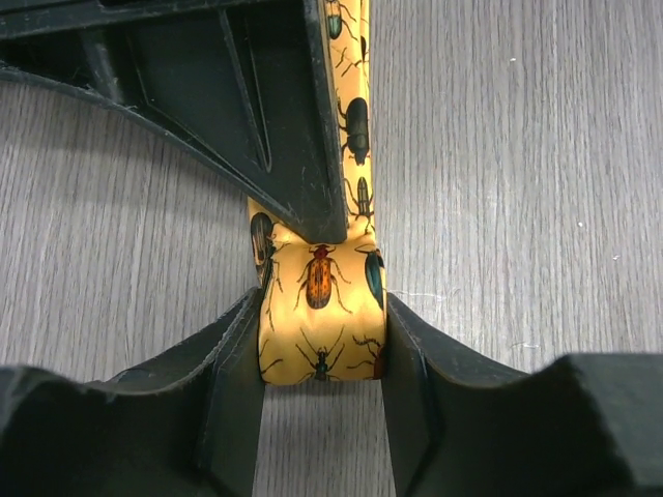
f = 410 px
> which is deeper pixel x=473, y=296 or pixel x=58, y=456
pixel x=473, y=296
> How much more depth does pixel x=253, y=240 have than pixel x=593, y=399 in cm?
11.5
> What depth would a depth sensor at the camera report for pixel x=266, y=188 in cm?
13.0
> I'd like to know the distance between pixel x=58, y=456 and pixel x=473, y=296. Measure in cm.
14.3
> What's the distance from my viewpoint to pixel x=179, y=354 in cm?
8.6
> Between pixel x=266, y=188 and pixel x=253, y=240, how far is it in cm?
2.6
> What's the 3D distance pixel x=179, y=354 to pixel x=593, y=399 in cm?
7.6
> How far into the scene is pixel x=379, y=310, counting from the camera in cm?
11.7
